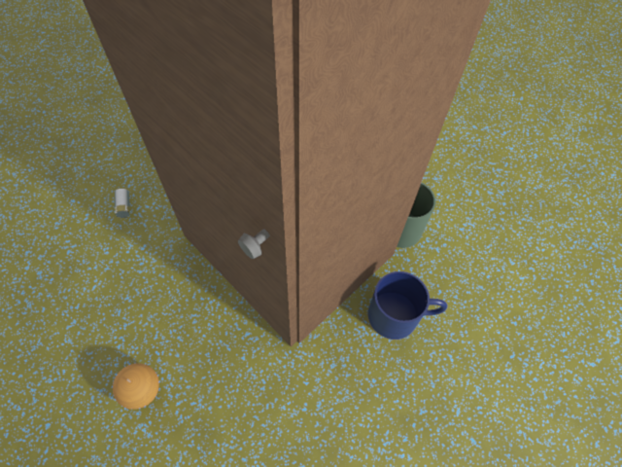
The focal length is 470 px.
What's the as-the-crow-flies distance from the battery @ <121, 203> to the mug @ <400, 305>? (in inches) Digits only.

21.2

What's the as-the-crow-flies distance from the spot at <409, 202> to the spot at <477, 45>? (in inches) Digits only.

26.2

What's the as-the-crow-flies distance from the spot at <116, 210> to the spot at <244, 272>? (in inches) Digits only.

13.2

What's the as-the-crow-flies distance from the spot at <390, 289> to the spot at <15, 458>? (in inches) Digits only.

24.5

